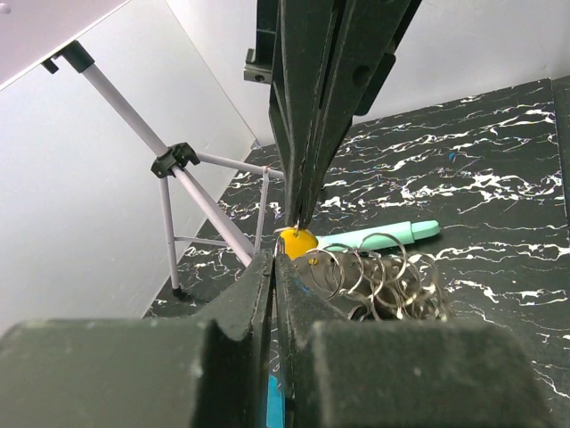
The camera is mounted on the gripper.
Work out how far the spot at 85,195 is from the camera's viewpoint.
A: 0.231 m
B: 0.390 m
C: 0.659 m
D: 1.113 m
C: 0.659 m
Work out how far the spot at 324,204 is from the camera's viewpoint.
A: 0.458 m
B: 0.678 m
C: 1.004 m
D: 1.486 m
B: 0.678 m
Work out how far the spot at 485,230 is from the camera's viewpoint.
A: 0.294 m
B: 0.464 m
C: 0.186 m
B: 0.464 m
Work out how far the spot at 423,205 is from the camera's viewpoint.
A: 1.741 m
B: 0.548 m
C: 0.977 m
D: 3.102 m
B: 0.548 m
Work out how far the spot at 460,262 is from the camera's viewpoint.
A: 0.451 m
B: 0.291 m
A: 0.451 m
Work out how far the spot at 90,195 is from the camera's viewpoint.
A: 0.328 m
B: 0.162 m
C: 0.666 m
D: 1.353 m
C: 0.666 m
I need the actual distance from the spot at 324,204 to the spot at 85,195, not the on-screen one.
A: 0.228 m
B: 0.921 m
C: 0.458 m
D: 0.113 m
C: 0.458 m
